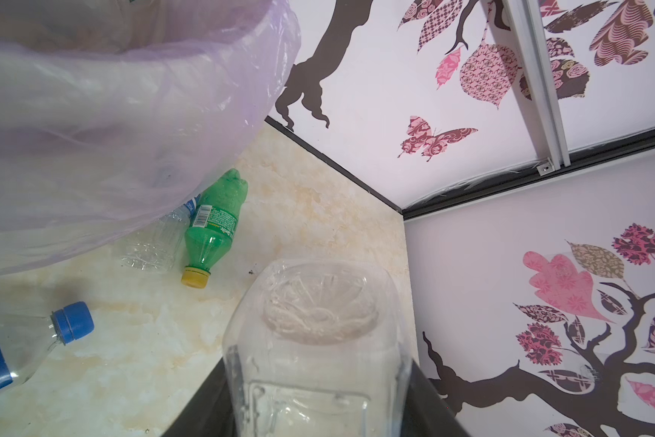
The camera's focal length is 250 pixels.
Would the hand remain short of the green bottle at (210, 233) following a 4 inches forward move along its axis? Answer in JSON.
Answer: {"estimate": true}
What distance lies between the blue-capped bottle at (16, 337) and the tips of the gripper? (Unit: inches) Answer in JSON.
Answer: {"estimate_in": 10.7}
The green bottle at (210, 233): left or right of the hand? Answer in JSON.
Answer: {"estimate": "left"}
